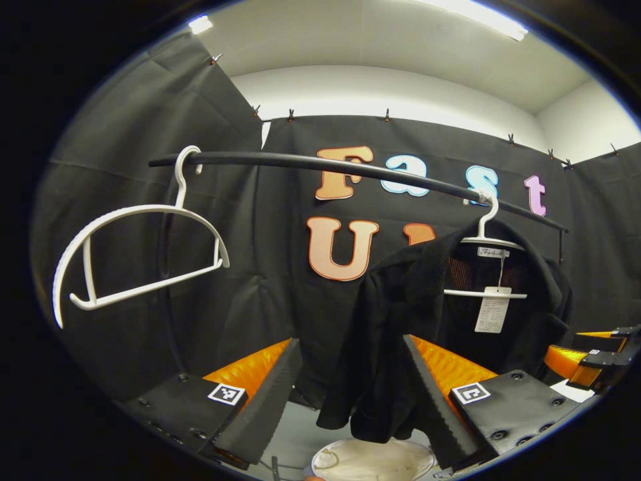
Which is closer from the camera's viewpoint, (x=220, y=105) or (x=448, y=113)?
(x=220, y=105)

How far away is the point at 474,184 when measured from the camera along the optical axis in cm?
82.3

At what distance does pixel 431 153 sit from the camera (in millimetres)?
944

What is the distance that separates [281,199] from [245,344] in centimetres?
91.5

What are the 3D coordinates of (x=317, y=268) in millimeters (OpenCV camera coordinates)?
(-17, 157, 1058)

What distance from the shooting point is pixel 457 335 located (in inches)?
11.24

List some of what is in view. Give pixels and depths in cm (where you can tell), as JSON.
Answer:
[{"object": "black garment", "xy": [392, 334], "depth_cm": 32.6}, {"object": "white hamper", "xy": [371, 461]}, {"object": "paper tag", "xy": [491, 314], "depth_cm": 24.8}, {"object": "bare white hanger", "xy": [131, 260]}, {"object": "black rail", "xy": [325, 166], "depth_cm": 26.4}]

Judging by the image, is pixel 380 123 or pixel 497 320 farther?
pixel 380 123

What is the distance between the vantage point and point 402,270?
13.51 inches

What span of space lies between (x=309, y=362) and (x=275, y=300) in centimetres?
46.5

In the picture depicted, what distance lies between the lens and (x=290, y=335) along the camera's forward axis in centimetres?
111.0

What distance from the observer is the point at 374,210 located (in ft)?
3.221

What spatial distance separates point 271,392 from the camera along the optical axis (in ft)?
0.259

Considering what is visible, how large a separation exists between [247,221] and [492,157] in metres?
1.365

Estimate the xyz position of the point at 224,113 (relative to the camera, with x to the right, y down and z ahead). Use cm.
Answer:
(-51.5, -71.1, 81.3)

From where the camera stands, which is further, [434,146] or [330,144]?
[330,144]

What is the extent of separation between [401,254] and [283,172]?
996 mm

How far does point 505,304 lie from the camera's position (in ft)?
0.766
